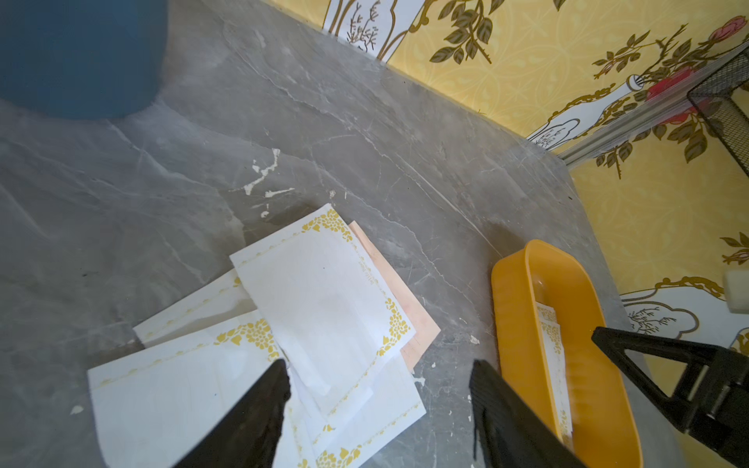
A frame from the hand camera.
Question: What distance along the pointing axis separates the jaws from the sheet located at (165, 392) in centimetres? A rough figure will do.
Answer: 4 cm or so.

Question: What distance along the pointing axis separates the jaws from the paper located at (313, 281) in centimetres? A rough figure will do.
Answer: 12 cm or so.

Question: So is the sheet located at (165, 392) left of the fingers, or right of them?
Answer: Easy: left.

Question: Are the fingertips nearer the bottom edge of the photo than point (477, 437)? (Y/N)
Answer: N.

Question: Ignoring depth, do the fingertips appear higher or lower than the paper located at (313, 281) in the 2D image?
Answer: In the 2D image, the fingertips appear lower than the paper located at (313, 281).

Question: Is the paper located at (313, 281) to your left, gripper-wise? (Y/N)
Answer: Y

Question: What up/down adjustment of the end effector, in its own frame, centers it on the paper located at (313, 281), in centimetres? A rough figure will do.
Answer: Go 5 cm down.

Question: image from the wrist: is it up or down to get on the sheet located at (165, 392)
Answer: That's a move down.

